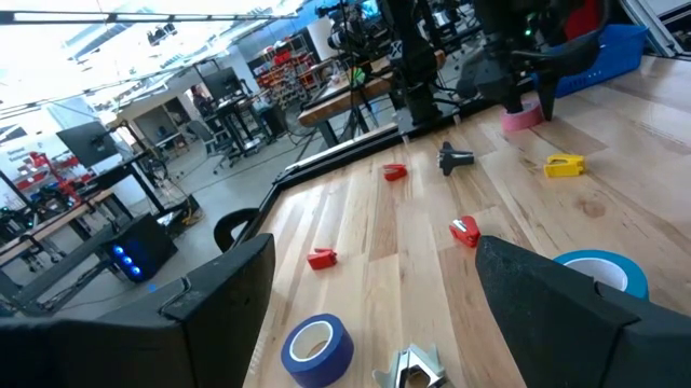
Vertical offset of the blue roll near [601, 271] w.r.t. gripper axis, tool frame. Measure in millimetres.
78 down

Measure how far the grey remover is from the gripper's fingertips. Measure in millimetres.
178

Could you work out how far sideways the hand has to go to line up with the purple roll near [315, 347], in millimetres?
39 left

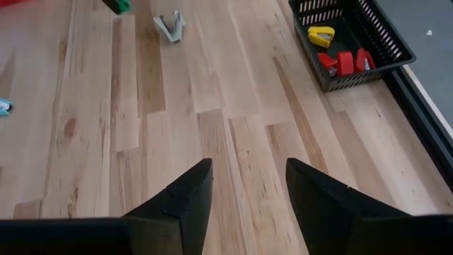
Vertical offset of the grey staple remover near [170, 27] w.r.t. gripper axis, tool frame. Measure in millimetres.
79 up

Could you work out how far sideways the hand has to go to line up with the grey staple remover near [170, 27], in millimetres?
121 left

